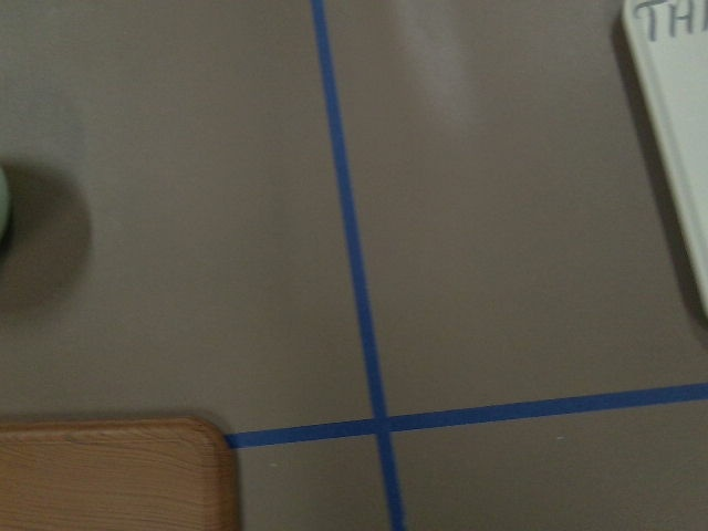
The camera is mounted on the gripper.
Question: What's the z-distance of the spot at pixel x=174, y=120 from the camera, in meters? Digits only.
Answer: 0.411

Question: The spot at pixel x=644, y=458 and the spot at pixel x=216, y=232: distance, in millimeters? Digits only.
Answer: 325

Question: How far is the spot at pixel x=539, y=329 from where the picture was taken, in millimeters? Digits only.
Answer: 339

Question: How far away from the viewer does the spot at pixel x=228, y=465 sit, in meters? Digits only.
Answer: 0.350

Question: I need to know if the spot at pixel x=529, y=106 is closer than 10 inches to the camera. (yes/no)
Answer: No.

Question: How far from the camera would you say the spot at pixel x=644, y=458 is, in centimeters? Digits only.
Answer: 31.6

